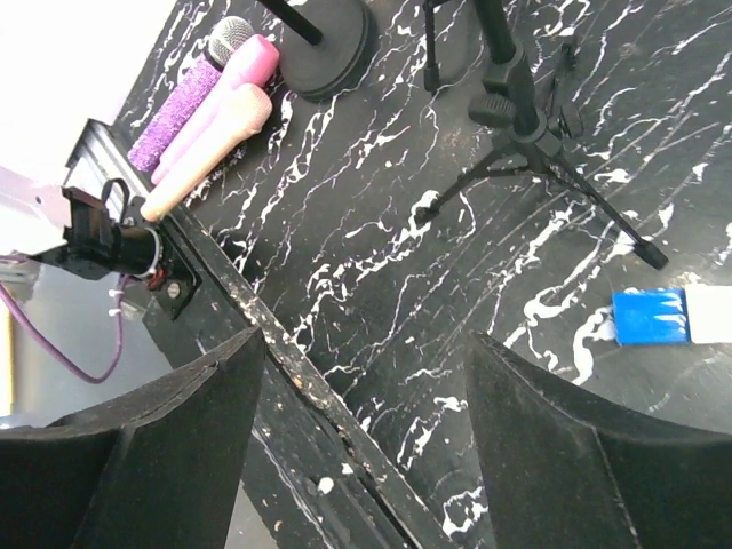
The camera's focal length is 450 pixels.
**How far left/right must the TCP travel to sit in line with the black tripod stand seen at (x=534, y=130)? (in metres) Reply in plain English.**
I need to move sideways to line up with the black tripod stand seen at (x=534, y=130), and the move is 0.098 m to the right.

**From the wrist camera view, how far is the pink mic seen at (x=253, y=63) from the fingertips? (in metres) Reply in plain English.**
Straight-line range from the fingertips to the pink mic seen at (x=253, y=63): 0.438 m.

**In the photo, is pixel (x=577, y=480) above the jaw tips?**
No.

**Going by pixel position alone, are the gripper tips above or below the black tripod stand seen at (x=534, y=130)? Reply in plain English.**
The gripper tips appear below the black tripod stand seen at (x=534, y=130) in the picture.

